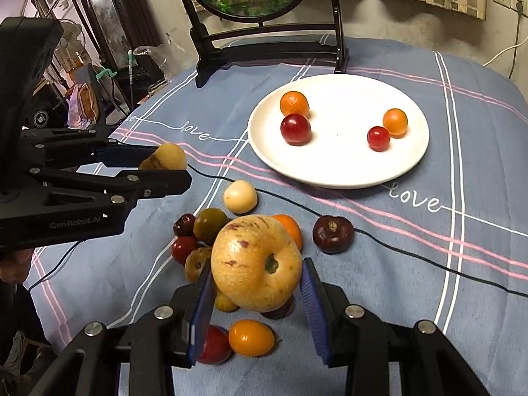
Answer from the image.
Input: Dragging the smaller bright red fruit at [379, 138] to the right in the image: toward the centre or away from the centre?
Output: away from the centre
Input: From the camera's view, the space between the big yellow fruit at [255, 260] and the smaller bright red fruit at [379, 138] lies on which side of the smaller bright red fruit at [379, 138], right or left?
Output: left
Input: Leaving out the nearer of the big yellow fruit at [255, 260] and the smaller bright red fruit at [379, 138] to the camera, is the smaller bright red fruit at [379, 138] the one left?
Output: yes
